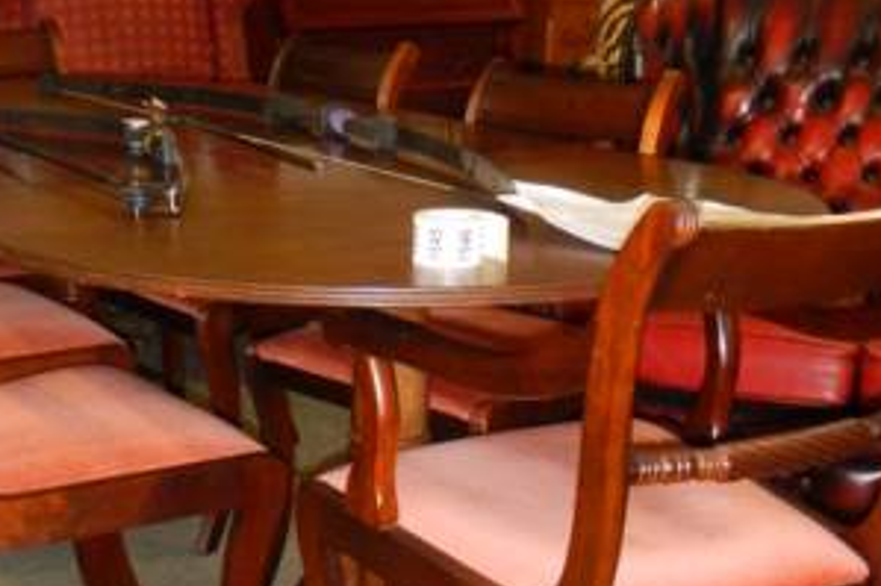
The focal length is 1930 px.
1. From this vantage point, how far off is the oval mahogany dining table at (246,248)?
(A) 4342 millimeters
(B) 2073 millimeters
(B)
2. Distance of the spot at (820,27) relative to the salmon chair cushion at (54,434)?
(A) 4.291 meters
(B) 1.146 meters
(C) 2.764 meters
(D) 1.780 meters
(D)
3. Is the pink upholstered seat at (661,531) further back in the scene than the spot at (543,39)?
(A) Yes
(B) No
(B)
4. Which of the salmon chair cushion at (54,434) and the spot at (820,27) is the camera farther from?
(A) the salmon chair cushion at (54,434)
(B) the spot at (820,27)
(B)
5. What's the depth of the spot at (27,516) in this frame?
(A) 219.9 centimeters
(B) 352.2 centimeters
(A)
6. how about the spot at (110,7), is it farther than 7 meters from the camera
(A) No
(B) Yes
(A)
